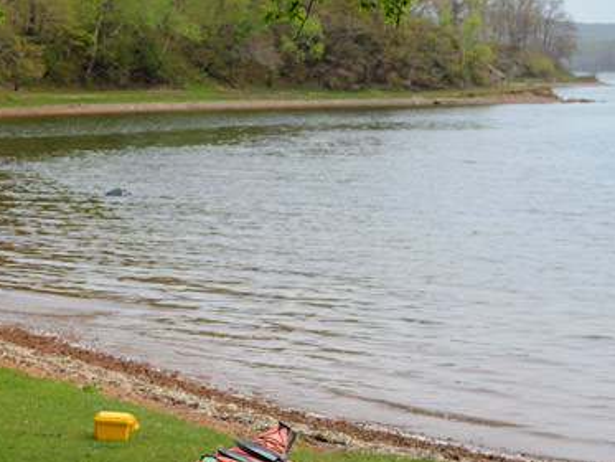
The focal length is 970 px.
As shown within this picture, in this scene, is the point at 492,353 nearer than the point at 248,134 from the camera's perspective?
Yes

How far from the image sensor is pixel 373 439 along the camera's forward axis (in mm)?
12450

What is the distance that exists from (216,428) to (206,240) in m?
15.4

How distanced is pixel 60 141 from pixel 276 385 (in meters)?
41.9

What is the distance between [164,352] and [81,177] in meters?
25.0

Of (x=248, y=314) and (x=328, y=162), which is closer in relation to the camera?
(x=248, y=314)

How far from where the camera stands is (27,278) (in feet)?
71.3

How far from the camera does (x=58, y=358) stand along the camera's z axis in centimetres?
1522

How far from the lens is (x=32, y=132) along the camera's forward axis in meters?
57.7

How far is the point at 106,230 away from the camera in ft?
92.6

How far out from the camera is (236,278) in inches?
877

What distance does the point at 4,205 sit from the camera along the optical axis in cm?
3208

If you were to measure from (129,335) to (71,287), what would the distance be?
13.6 feet

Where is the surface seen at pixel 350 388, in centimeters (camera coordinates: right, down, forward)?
(64, 239, 1466)

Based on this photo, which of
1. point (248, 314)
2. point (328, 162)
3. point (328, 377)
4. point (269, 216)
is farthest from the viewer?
point (328, 162)

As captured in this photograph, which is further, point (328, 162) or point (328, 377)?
point (328, 162)

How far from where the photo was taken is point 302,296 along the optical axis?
20.6 m

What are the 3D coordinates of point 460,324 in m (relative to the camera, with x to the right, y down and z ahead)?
(2.93, 1.79, 18.70)

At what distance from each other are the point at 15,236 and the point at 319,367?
14.1m

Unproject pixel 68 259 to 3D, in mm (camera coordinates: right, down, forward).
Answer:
(-5995, 724, 23871)

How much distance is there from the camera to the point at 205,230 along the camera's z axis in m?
28.9

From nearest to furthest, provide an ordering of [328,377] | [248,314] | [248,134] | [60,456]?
[60,456] < [328,377] < [248,314] < [248,134]

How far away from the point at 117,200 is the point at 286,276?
13233 millimetres
